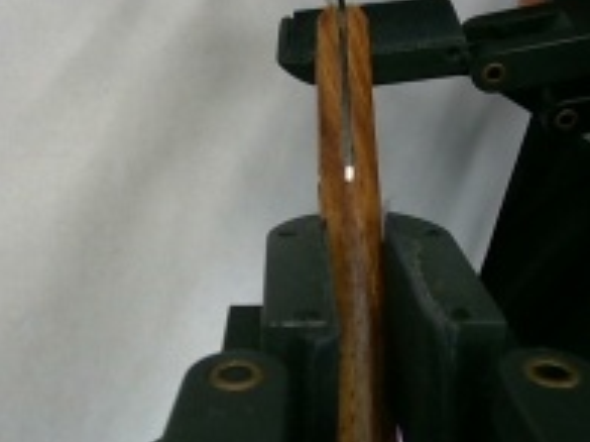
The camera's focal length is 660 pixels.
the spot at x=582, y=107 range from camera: 153 mm.
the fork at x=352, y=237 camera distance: 92 mm.
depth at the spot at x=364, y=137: 98 mm.
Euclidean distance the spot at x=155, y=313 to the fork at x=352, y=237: 86 mm.
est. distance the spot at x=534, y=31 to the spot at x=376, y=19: 35 mm.
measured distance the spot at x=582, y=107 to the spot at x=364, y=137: 80 mm.
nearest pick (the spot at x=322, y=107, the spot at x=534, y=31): The spot at x=322, y=107.
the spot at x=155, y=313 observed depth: 163 mm.
